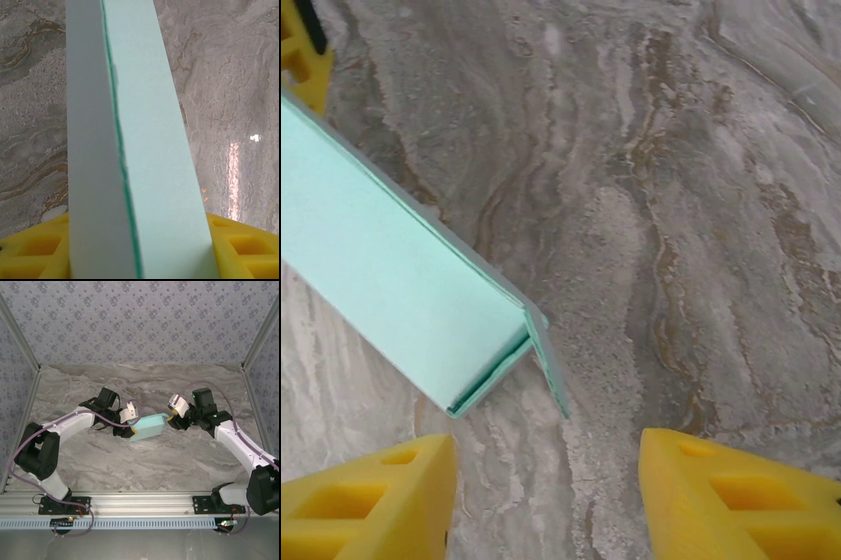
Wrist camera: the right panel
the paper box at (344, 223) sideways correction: left 0.06 m
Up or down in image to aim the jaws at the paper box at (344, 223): up
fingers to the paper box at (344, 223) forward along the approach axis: 0.06 m
